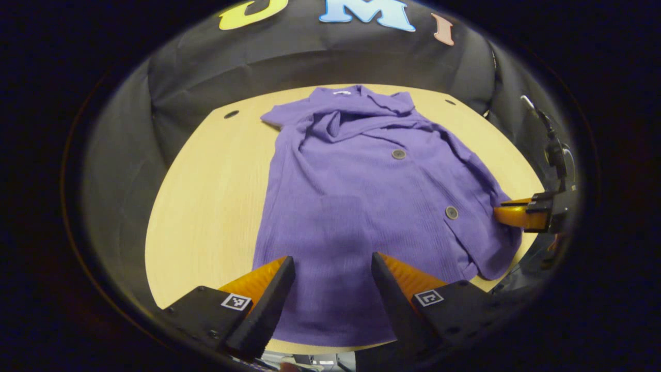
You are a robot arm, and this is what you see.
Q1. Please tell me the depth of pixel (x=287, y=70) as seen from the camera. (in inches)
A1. I'd estimate 17.5 in.

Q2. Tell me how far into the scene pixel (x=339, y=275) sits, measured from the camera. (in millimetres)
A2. Somewhere near 149 mm.

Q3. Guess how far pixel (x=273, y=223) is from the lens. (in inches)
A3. Somewhere near 7.4 in.

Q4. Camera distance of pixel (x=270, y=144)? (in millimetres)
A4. Around 296 mm.

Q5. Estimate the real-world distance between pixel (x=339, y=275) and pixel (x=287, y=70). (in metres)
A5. Somewhere around 0.699 m.

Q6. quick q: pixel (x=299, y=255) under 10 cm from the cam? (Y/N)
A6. N.

